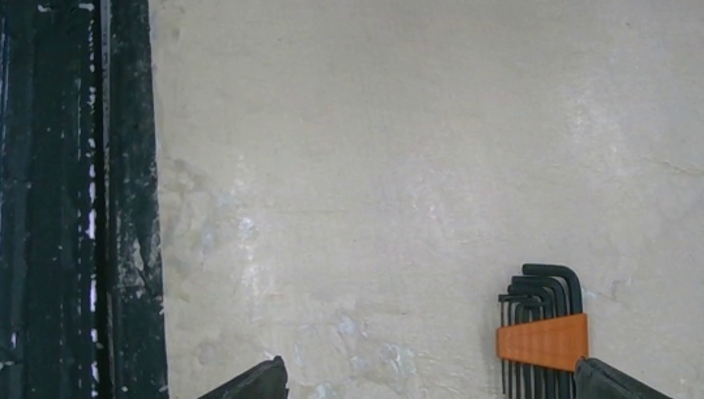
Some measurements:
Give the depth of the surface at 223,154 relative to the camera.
377mm
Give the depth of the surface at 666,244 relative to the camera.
294mm
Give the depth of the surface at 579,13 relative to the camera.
359mm
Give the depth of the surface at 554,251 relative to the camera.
307mm
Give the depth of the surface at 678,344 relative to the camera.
274mm
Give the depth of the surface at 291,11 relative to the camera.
407mm
